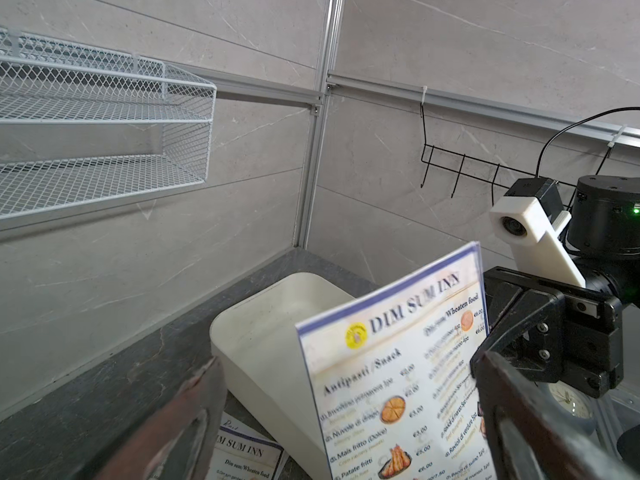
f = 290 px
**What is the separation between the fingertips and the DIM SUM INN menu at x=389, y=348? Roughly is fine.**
Approximately 0.10 m

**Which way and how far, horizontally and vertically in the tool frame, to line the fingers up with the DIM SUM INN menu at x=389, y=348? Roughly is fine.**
Right by 0.03 m / down by 0.07 m

